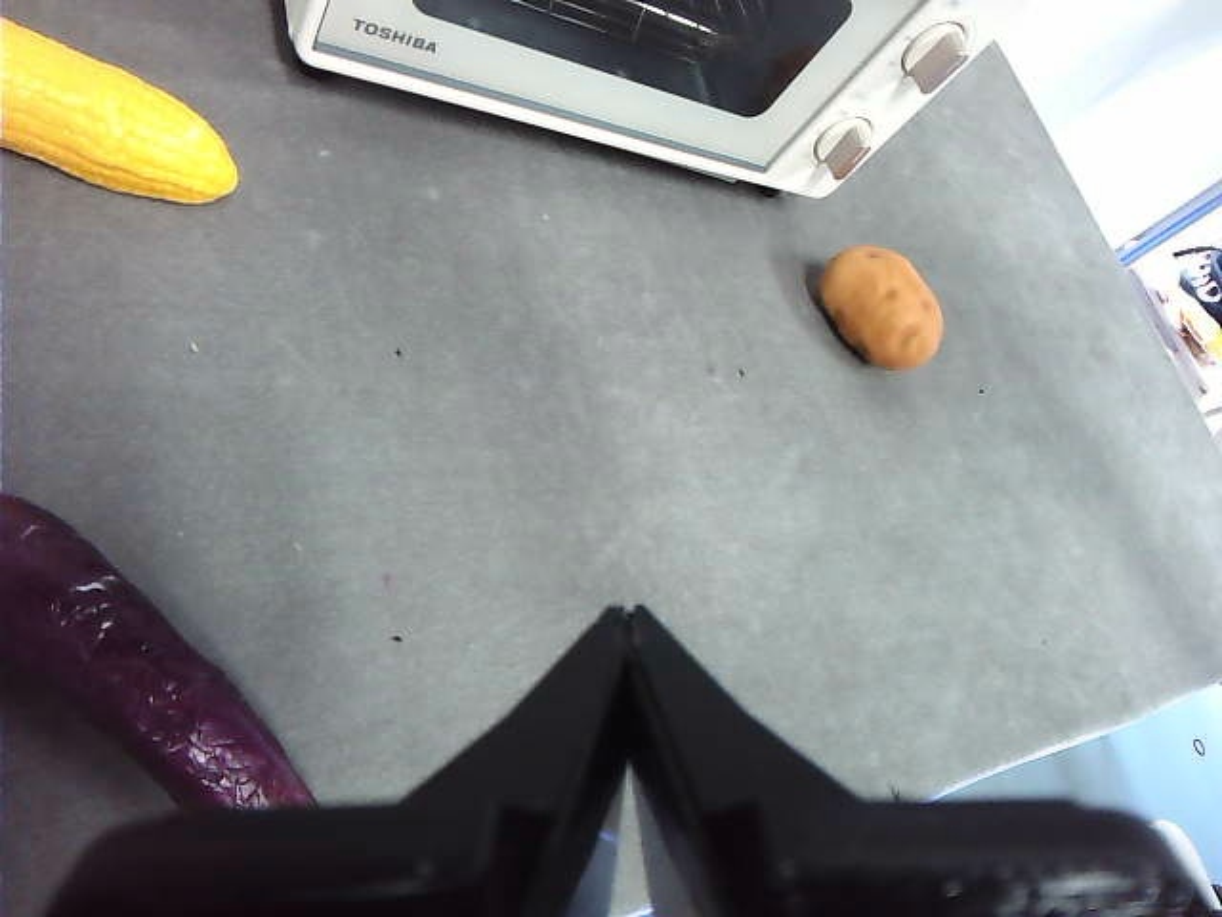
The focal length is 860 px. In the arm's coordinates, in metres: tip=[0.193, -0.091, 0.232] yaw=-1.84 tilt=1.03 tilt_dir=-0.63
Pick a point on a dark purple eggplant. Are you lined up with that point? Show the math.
Dark purple eggplant: at (79, 625)
Where the gripper would land if it went straight down: (280, 870)
Offset right in the image ≈ -0.078 m
Offset up in the image ≈ 0.054 m
Image right, in the arm's axes = (cos(yaw), sin(yaw)) = (cos(-1.84), sin(-1.84)) = (-0.266, -0.964)
Image up, in the arm's axes = (-sin(yaw), cos(yaw)) = (0.964, -0.266)
Move = offset right · image right + offset up · image up = -0.078 · (-0.266, -0.964) + 0.054 · (0.964, -0.266) = (0.073, 0.061) m
New position = tip + move = (0.193, -0.091) + (0.073, 0.061) = (0.266, -0.030) m
Length of the move = √(0.073² + 0.061²) = 0.095 m
Lined up (within 0.02 m)? 0.095 ≥ 0.02, so no
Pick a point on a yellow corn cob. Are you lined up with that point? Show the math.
Yellow corn cob: at (79, 113)
Where the gripper would land if it went straight down: (280, 870)
Offset right in the image ≈ -0.136 m
Offset up in the image ≈ 0.249 m
Image right, in the arm's axes = (cos(yaw), sin(yaw)) = (cos(-1.84), sin(-1.84)) = (-0.266, -0.964)
Image up, in the arm's axes = (-sin(yaw), cos(yaw)) = (0.964, -0.266)
Move = offset right · image right + offset up · image up = -0.136 · (-0.266, -0.964) + 0.249 · (0.964, -0.266) = (0.276, 0.065) m
New position = tip + move = (0.193, -0.091) + (0.276, 0.065) = (0.469, -0.026) m
Length of the move = √(0.276² + 0.065²) = 0.284 m
Lined up (within 0.02 m)? 0.284 ≥ 0.02, so no
